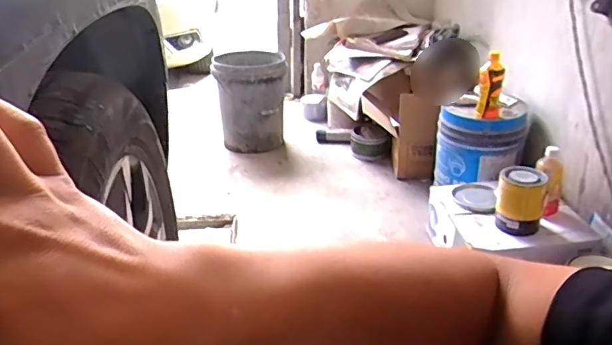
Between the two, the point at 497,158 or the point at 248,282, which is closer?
the point at 248,282

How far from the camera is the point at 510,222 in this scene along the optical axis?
1255 millimetres

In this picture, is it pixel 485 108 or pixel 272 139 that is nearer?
pixel 485 108

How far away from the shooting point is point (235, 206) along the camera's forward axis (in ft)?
5.99

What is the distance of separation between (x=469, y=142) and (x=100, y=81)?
114.0cm

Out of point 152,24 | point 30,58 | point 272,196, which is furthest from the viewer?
point 272,196

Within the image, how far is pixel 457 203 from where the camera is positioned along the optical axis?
1.40 m

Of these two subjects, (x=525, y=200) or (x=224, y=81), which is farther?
(x=224, y=81)

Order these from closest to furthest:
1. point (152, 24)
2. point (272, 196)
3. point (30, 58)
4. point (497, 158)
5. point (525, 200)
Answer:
point (30, 58) < point (152, 24) < point (525, 200) < point (497, 158) < point (272, 196)

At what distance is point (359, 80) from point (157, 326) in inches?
75.46

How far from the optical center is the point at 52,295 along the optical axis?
170mm

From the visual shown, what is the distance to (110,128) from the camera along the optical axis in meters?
0.61

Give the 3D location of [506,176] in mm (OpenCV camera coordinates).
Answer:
(488, 11, 1231)

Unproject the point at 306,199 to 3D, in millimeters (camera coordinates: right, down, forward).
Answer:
(1, 97, 1817)

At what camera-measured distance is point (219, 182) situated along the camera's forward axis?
195.2cm

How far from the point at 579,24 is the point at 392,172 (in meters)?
0.88

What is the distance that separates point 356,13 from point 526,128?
1384mm

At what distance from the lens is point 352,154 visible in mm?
2152

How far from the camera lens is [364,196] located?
180.7 cm

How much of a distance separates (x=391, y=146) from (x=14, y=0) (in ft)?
5.96

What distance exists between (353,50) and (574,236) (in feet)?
3.93

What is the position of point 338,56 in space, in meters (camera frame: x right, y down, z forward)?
(0.141, -0.494, 2.161)

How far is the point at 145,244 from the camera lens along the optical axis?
0.21 metres
